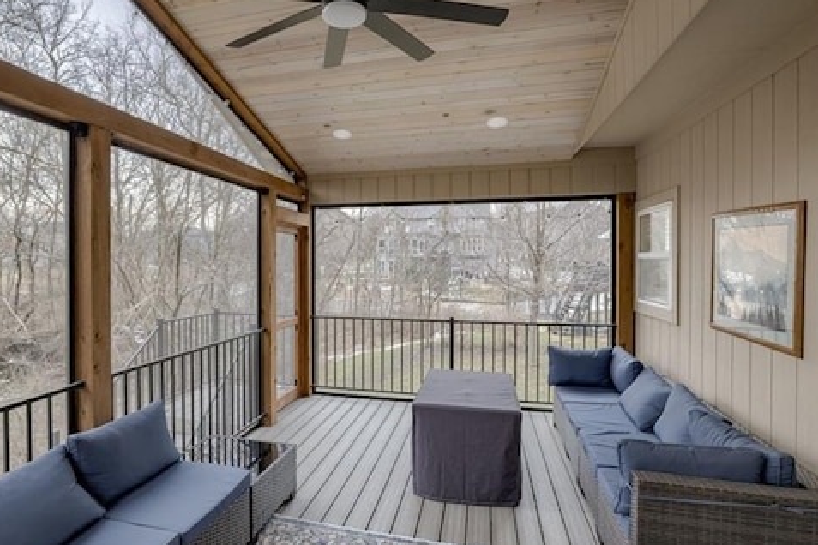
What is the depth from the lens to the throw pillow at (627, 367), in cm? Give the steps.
Edge pixels: (619, 347), (619, 393)
True size across the line of sight ≈ 38.7 cm
Apparent size = 393 - 347 = 46 px
Focal length ≈ 460 px
Distance from the camera = focal length · true size / apparent size = 460 · 38.7 / 46 = 387.0 cm
